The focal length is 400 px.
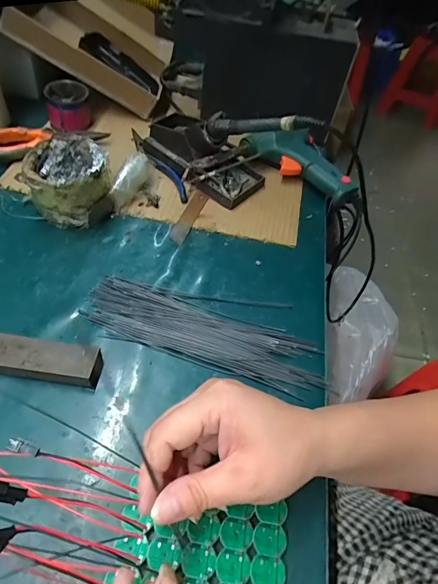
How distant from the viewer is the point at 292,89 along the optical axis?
0.70 metres

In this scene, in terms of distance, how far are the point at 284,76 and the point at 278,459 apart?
64.4 centimetres

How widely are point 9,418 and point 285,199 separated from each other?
0.39m

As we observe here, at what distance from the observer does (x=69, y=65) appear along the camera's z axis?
23.26 inches

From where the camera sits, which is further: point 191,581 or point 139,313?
point 139,313

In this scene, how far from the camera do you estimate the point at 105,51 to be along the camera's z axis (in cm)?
62.6

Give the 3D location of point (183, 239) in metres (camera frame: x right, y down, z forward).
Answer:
(-0.040, -0.059, 0.454)

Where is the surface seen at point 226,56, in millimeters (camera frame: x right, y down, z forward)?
(14, -417, 716)

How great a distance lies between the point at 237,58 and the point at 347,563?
2.422 feet

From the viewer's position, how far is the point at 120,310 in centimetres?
38.1

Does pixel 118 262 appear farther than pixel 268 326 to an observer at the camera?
Yes

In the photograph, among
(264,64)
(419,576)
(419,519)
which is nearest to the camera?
(419,576)

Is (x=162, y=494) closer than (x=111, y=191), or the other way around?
(x=162, y=494)

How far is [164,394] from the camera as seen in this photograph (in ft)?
1.09

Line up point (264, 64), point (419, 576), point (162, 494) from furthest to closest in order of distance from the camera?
point (264, 64), point (419, 576), point (162, 494)

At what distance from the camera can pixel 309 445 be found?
0.24 meters

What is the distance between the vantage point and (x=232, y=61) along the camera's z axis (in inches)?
28.21

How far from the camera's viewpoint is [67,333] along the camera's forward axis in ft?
1.20

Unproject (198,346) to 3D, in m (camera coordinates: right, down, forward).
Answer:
(-0.018, 0.050, 0.358)

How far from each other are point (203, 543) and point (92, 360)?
0.16 metres

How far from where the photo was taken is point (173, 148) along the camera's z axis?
1.718 ft

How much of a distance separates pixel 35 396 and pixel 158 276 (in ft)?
0.53

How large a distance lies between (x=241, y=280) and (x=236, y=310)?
0.04 meters
